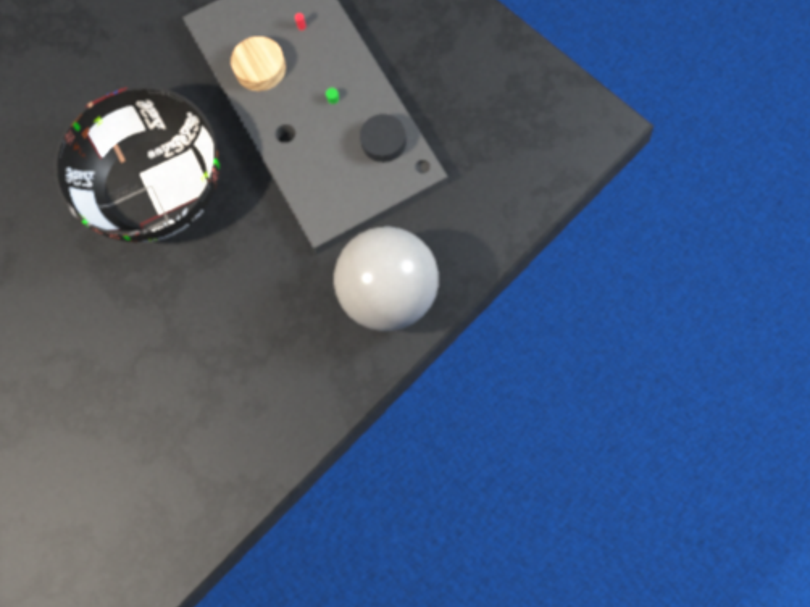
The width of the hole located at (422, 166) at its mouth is 0.011 metres.
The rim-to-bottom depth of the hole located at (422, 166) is 0.006 metres.
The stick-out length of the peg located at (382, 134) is 0.012 metres.
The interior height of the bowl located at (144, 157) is 0.043 metres.
